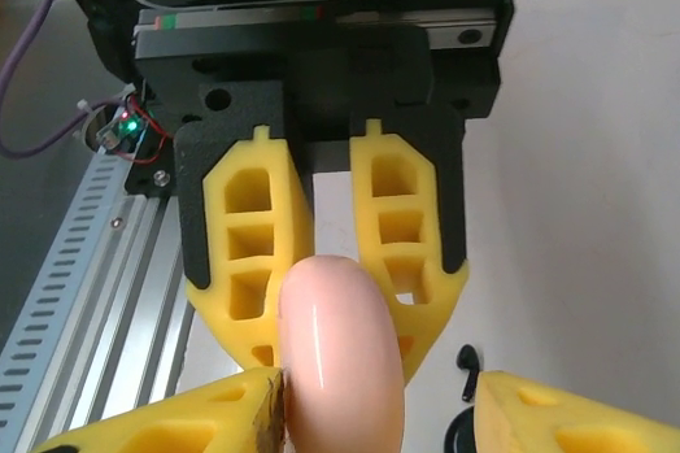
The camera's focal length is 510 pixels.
Operator: Pushing the rail at (82,330) leftward: does that bring it nearer the image centre?
A: yes B: no
Robot: B
Operator: Which way, left or right, is the correct direction to pan the camera to centre the rail at (82,330)?
A: right B: left
Robot: B
